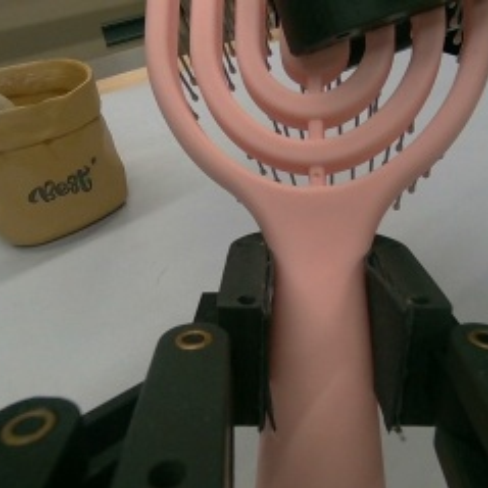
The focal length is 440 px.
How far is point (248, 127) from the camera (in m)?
0.083
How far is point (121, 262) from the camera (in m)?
0.238
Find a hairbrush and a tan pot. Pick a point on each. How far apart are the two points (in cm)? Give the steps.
Hairbrush: at (337, 148), depth ≈ 8.0 cm
Tan pot: at (41, 164), depth ≈ 22.3 cm
Gap in the image plane ≈ 13.0 cm
Depth gap = 22.3 - 8.0 = 14.3 cm
Total distance = sqrt(gap in the image plane^2 + depth gap^2) = sqrt(13.0^2 + 14.3^2) = 19.3 cm
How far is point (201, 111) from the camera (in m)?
0.370
